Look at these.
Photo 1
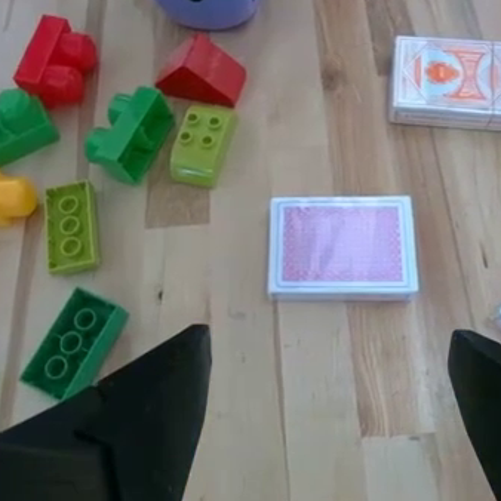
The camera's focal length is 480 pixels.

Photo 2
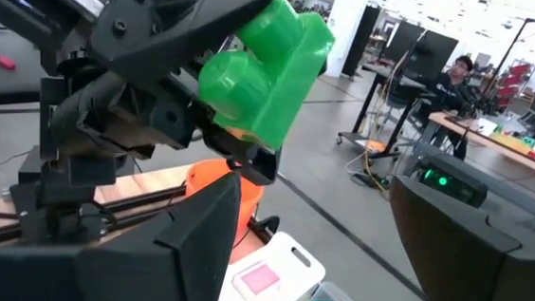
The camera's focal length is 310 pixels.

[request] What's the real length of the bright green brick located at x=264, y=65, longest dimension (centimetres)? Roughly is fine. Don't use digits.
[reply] six centimetres
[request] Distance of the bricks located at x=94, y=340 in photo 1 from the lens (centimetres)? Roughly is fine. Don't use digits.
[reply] twenty-nine centimetres
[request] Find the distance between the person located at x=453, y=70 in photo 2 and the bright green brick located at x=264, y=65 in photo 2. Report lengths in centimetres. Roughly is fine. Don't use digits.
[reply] three hundred sixty-nine centimetres
